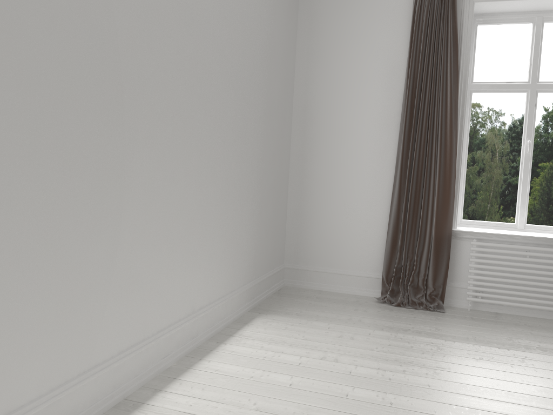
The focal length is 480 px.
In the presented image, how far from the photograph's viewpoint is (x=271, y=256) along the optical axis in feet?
13.9

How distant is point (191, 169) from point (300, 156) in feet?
6.56

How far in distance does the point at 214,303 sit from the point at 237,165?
952 millimetres

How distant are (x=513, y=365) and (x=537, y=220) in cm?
189

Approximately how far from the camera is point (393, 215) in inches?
166

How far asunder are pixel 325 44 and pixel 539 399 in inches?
130

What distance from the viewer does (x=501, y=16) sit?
4266mm

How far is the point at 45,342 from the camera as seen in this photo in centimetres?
173

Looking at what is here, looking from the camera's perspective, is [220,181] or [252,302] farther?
[252,302]

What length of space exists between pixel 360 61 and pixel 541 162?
6.06ft

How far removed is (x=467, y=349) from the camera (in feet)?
10.1

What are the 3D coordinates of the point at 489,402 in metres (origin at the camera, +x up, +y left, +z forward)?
(-0.96, -1.04, 2.34)

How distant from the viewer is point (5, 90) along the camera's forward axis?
149 centimetres

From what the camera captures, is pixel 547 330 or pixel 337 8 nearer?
pixel 547 330

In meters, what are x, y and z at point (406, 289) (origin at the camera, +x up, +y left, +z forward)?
(-0.71, -1.13, 4.15)

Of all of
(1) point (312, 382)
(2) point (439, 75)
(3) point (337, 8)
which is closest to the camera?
(1) point (312, 382)

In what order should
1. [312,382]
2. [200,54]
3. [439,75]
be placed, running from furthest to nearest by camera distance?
[439,75] > [200,54] > [312,382]

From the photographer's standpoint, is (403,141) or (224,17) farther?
(403,141)

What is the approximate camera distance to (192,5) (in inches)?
101

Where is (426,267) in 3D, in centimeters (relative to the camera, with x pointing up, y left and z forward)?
(-51, -129, 409)

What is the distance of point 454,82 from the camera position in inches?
158

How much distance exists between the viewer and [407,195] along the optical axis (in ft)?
13.6

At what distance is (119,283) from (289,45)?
9.64 ft
